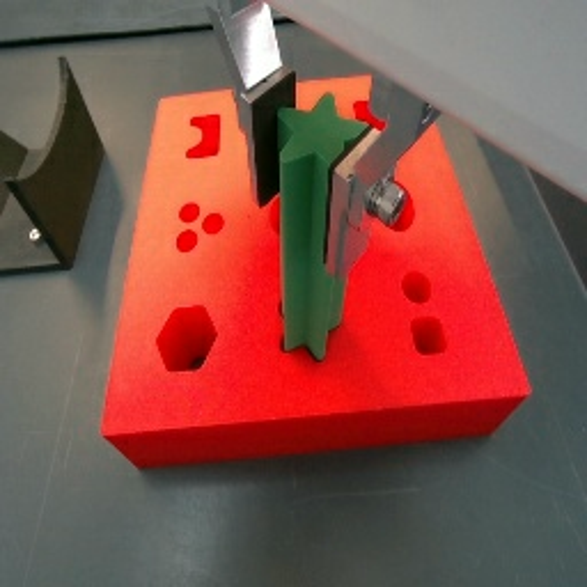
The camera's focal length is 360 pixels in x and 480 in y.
Pick the farther one: point (546,381) or point (368,413). Format: JSON -> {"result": "point (546,381)"}
Pick the farther one: point (494,505) or point (558,269). Format: JSON -> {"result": "point (558,269)"}
Pick the farther one: point (166,517) or point (537,262). Format: JSON -> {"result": "point (537,262)"}
What distance is point (26,351) from the camera at in m? Format: JSON -> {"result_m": 0.269}
